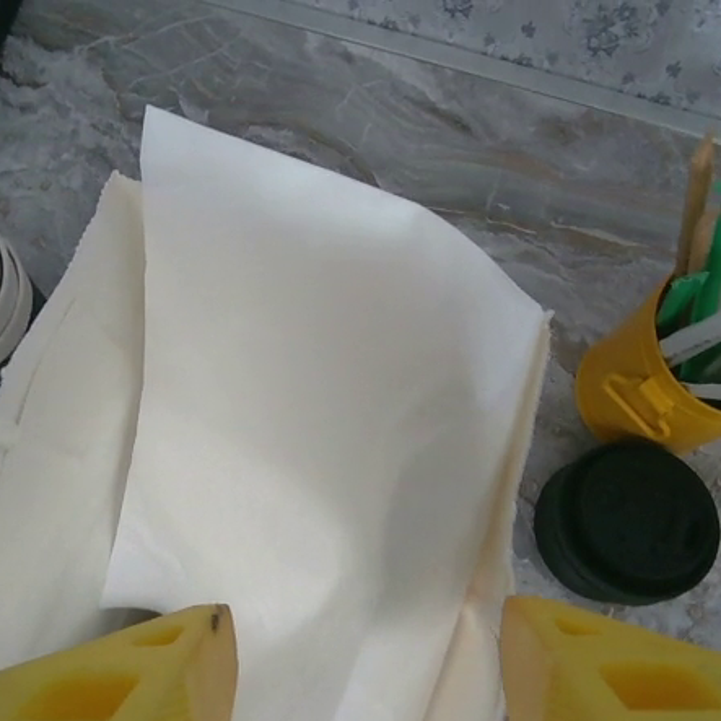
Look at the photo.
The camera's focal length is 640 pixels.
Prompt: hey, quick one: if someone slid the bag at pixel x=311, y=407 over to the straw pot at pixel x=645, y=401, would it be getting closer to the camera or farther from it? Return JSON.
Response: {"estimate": "farther"}

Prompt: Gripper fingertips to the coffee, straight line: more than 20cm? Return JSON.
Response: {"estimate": true}

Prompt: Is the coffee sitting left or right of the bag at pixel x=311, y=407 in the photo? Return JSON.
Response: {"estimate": "right"}

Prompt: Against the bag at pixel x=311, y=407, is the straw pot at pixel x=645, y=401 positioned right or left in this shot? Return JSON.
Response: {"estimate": "right"}

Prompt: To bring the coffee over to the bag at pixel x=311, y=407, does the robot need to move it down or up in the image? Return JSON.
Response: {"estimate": "up"}

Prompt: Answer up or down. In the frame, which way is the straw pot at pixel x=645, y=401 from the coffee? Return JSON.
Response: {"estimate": "up"}

